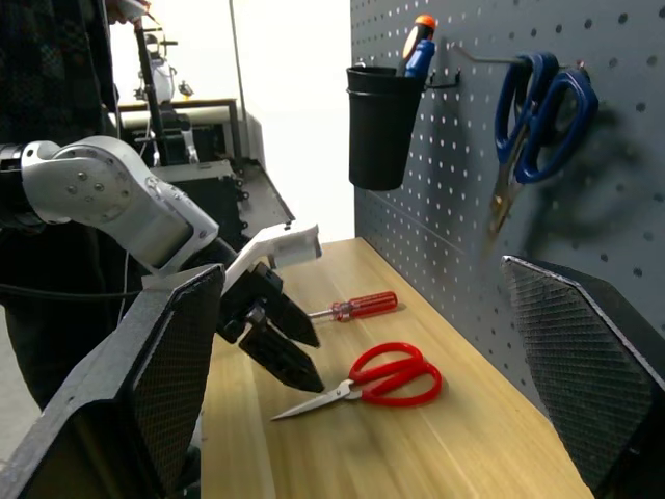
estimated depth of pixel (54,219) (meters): 0.296
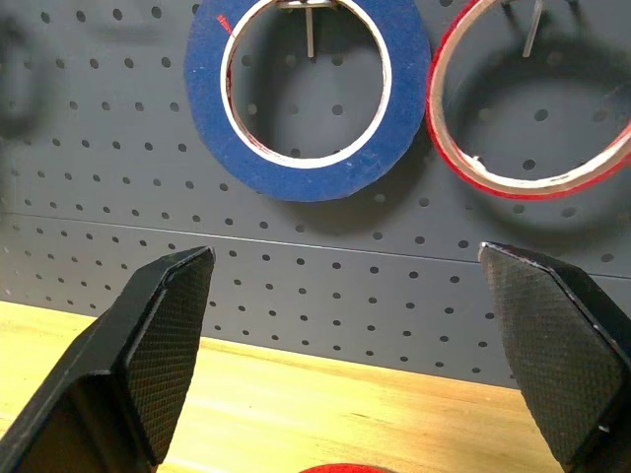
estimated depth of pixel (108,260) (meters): 0.310
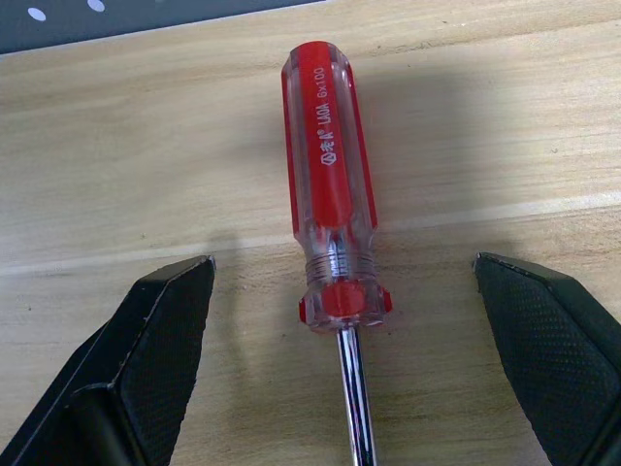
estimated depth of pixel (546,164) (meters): 0.122
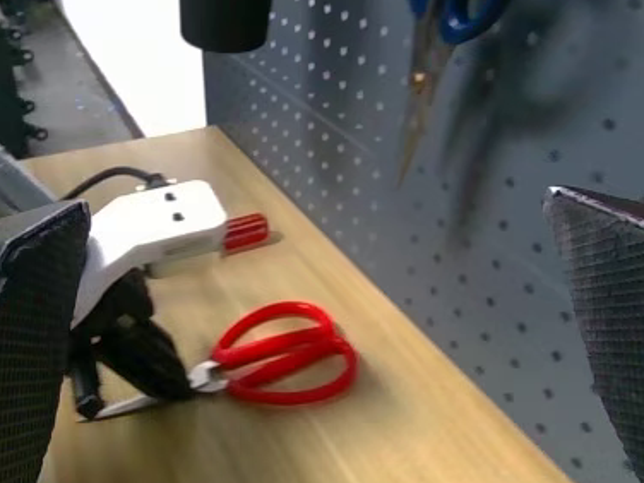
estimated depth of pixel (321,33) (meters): 0.476
